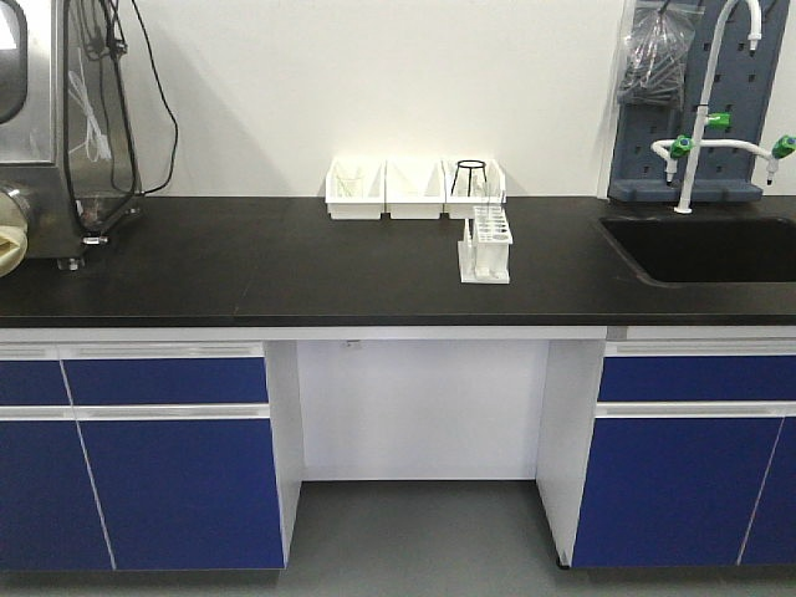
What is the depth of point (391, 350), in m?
1.607
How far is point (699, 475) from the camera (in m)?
1.333
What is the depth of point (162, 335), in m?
1.188
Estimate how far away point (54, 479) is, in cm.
133.3
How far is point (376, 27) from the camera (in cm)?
162.3
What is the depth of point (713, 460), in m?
1.302
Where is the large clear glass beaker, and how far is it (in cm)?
(348, 185), 172.4 cm
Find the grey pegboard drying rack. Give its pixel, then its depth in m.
(743, 78), 1.632 m
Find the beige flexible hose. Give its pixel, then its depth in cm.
(14, 231), 122.6 cm
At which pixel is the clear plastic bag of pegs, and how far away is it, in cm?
(658, 35), 158.0 cm
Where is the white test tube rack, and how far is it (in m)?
(484, 251), 1.262 m
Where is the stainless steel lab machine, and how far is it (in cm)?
(65, 78), 124.9 cm
